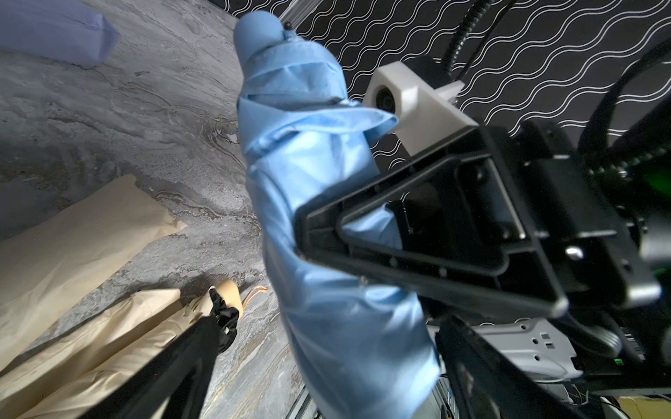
**Which way is the light blue sleeve at [299, 144] from the gripper, left or right?**
Left.

**Let me know the depth of the light blue sleeve at [299, 144].**
8.1 centimetres.

**The light blue sleeve at [299, 144]: how far above or below the gripper axis, as the wrist camera sees it?**
Up by 6.7 centimetres.

